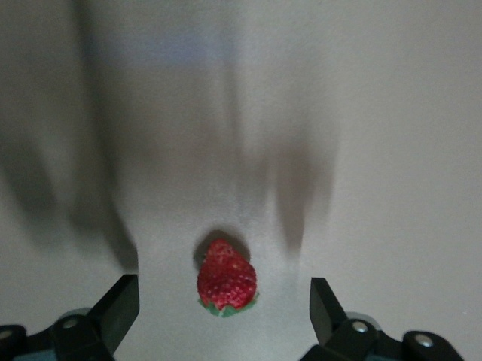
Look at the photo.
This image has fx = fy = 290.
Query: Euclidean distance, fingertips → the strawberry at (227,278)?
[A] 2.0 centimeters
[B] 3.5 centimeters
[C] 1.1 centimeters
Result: B
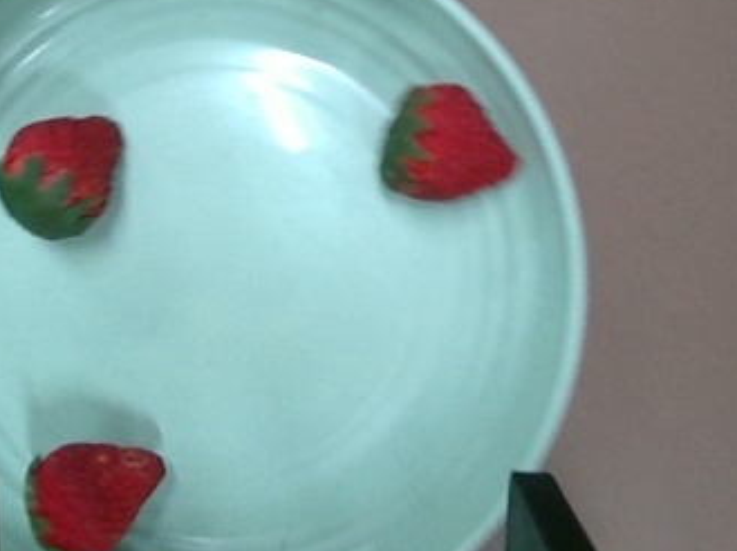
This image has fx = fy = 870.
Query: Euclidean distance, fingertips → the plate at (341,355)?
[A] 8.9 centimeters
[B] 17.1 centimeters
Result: A
